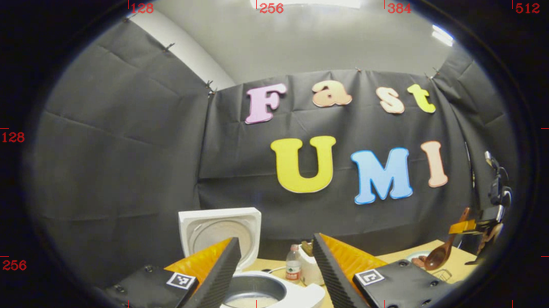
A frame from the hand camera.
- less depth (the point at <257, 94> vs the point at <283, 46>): The point at <257, 94>
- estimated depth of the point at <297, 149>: 904mm
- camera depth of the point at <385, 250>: 591mm
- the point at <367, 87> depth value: 891mm
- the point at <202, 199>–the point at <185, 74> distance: 1087mm
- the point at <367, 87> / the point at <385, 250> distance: 1170mm
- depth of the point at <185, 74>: 982mm
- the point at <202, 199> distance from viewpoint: 996mm
